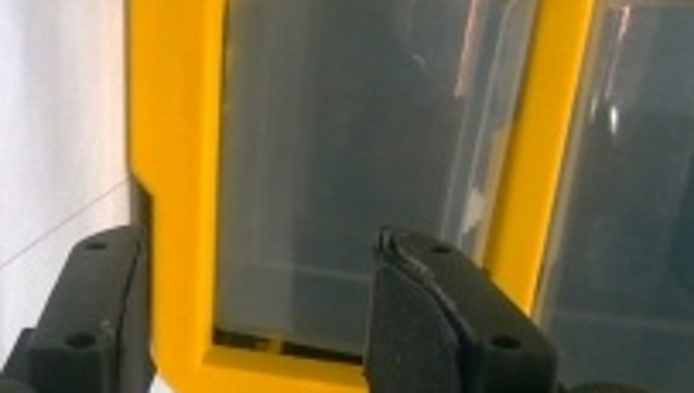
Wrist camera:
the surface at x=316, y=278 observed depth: 23.2 centimetres.
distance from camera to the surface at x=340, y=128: 22.0 centimetres.
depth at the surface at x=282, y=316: 23.6 centimetres.
